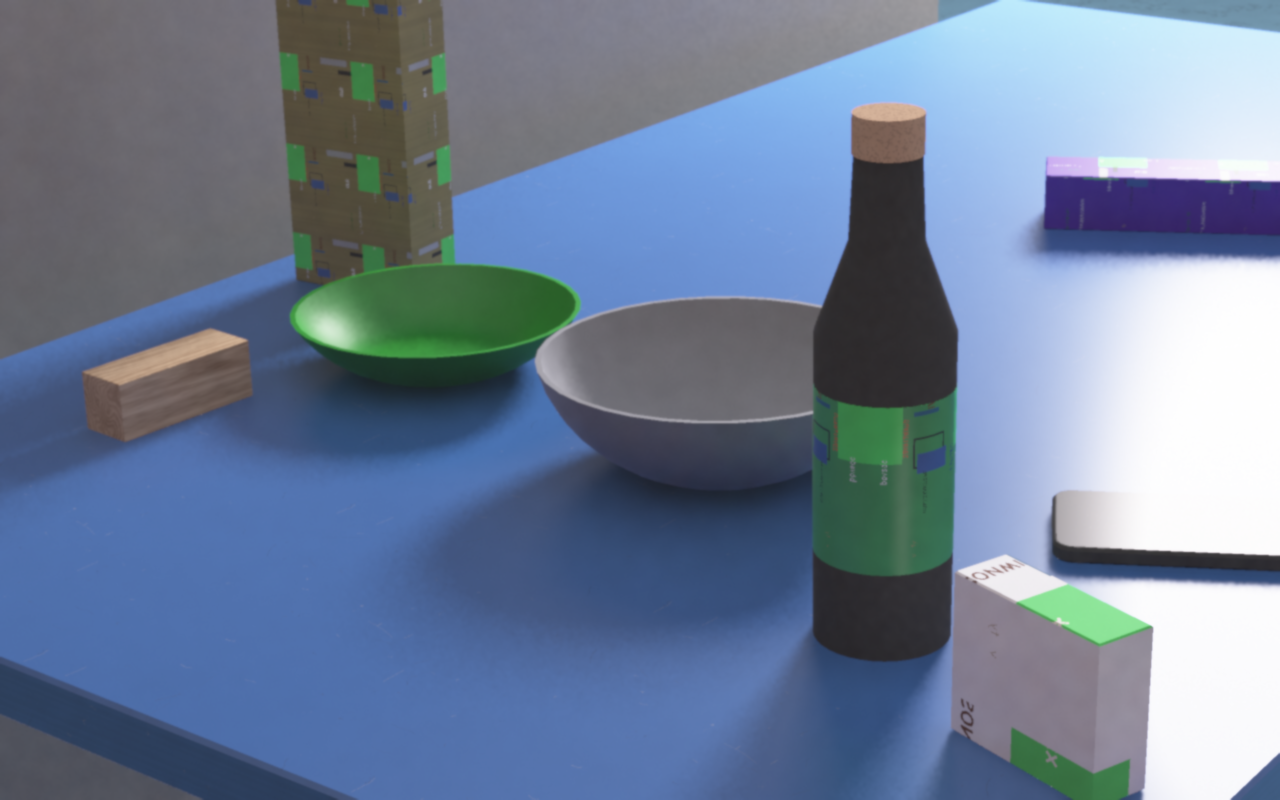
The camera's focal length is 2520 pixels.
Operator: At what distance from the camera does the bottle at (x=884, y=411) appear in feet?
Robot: 3.4 feet
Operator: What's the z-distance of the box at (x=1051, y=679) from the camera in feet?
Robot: 3.1 feet
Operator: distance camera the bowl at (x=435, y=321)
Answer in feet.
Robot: 4.8 feet
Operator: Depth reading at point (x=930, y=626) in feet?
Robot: 3.5 feet
